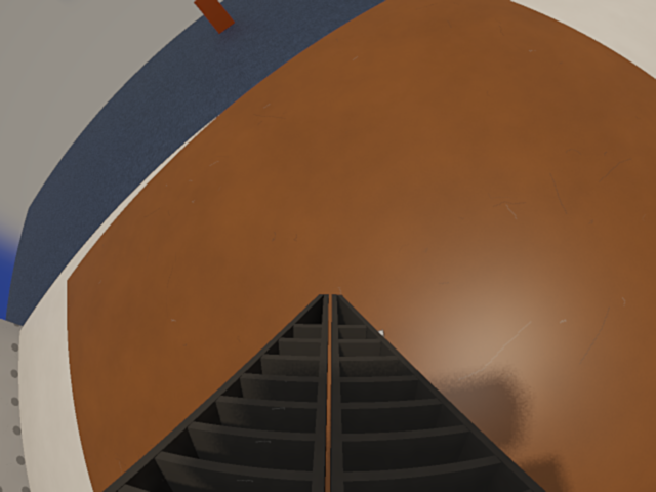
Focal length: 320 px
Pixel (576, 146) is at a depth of 13.8 centimetres.
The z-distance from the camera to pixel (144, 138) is 216.0 centimetres.
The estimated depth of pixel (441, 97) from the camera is 18.7 centimetres.
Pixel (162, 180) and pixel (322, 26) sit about 198.2 centimetres from each other.
